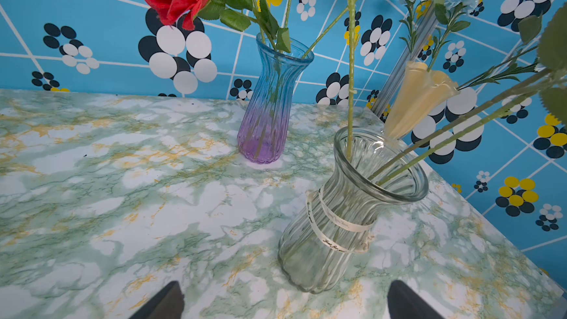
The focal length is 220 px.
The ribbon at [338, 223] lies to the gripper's right.
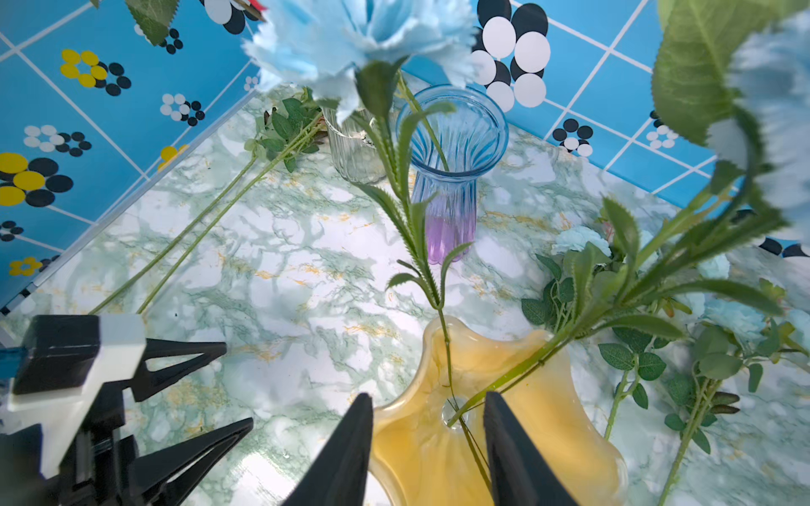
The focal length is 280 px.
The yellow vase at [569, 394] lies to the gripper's right.
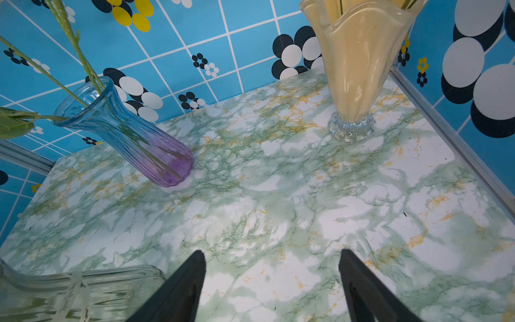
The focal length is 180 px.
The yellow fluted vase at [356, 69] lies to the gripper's right.
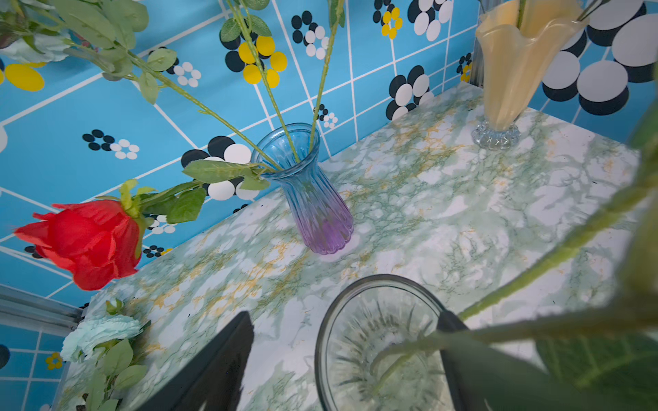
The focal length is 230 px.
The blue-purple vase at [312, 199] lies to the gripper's left.
